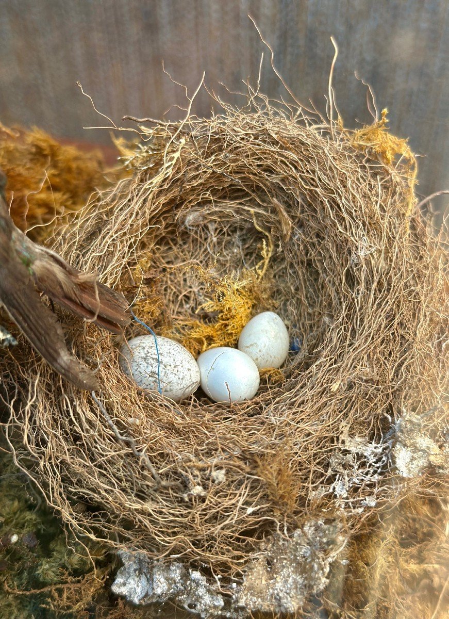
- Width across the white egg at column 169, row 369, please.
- about 14 millimetres
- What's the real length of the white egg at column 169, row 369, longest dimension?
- about 22 millimetres
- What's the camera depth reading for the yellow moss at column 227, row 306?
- about 191 millimetres
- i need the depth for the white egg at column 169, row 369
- about 172 millimetres
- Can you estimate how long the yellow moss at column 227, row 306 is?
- about 38 millimetres
